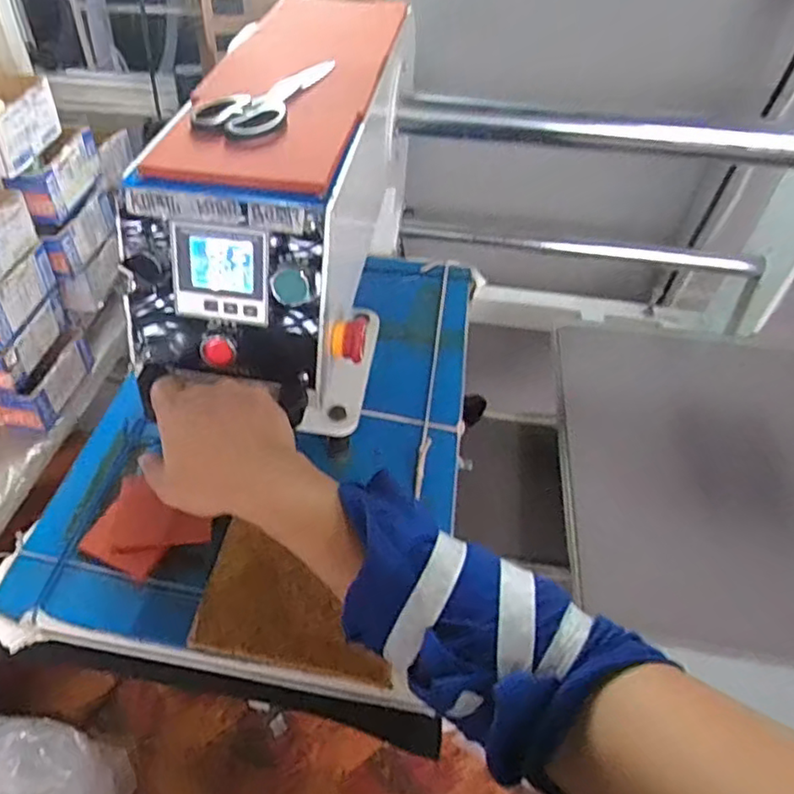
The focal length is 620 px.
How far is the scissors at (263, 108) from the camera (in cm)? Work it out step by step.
Edge pixels: (189, 117), (335, 66)
Actual size across the line of sight: about 12.6 cm
Size in the image = sqrt((335 - 189)^2 + (117 - 66)^2) = 155 px
Depth = focal length * actual size / size in the image = 620 * 12.6 / 155 = 50.4 cm
